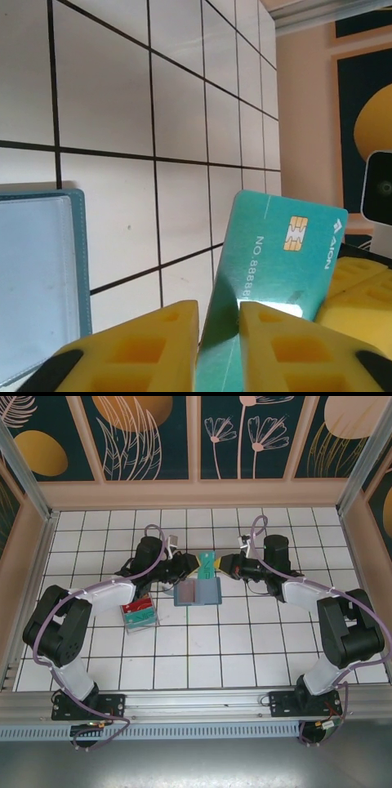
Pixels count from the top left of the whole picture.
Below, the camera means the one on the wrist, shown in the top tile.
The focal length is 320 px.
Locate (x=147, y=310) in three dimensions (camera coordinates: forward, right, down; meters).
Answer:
(0.283, -0.042, 0.099)

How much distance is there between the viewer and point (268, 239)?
98mm

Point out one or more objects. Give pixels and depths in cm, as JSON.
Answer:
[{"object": "gold chip", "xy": [297, 234], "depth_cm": 10.2}]

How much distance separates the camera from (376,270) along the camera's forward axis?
0.147 m

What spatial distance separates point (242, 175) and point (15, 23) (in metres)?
0.332

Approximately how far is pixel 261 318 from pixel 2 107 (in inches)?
7.14

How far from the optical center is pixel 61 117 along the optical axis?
217 mm

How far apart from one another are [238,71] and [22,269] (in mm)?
392

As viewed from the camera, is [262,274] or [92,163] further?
[92,163]

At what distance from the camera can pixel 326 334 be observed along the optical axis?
0.224 feet

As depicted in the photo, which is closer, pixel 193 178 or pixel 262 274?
pixel 262 274

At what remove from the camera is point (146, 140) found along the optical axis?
0.946 ft

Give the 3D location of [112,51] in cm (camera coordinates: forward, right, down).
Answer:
(25.6, -6.5, -11.3)

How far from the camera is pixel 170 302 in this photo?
31.1cm

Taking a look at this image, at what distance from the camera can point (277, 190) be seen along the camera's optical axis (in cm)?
61.2

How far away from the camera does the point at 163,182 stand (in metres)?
0.309

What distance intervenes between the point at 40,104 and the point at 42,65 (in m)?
0.025

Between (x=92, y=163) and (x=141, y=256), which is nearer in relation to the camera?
(x=92, y=163)
